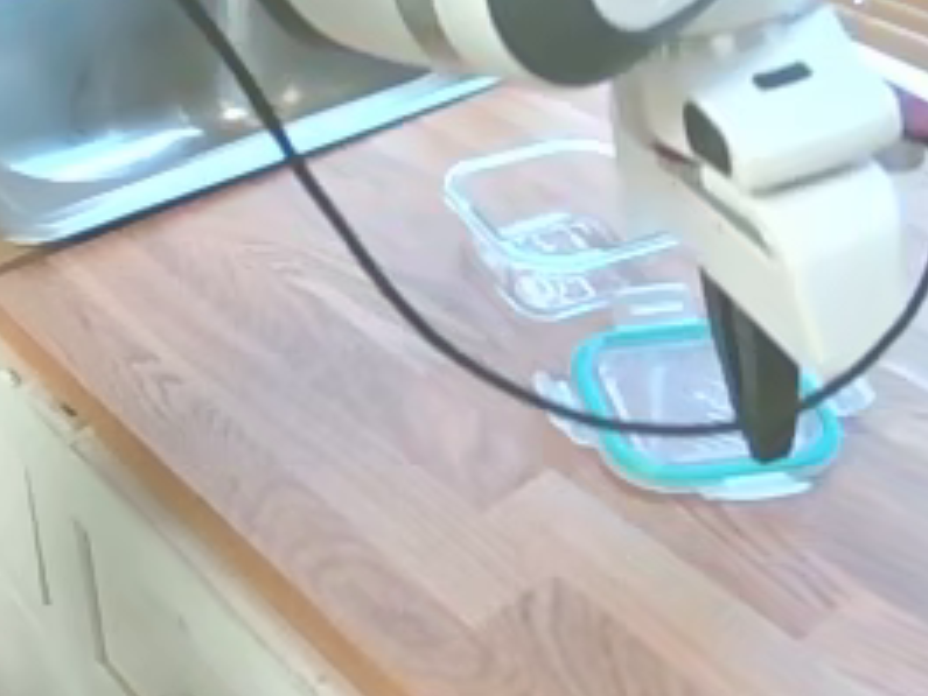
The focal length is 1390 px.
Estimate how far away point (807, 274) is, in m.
0.490
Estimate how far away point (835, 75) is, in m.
0.499
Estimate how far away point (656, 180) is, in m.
0.630
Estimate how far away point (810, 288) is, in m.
0.491
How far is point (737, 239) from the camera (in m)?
0.549
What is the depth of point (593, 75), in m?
0.456
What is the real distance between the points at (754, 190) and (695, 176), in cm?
8.8
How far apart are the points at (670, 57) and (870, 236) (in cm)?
9.6
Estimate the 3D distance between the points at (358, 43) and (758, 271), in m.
0.176
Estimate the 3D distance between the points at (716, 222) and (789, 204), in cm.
7.9
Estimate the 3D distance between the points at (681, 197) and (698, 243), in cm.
2.1
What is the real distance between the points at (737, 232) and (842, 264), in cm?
6.1
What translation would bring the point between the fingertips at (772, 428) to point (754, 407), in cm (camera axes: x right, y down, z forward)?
-1.4, -1.3, -2.2
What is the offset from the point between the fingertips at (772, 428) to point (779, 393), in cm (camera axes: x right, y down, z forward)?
-0.3, -1.9, -2.2
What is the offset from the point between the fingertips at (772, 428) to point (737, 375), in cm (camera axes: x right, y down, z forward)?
-1.9, -2.6, -1.2
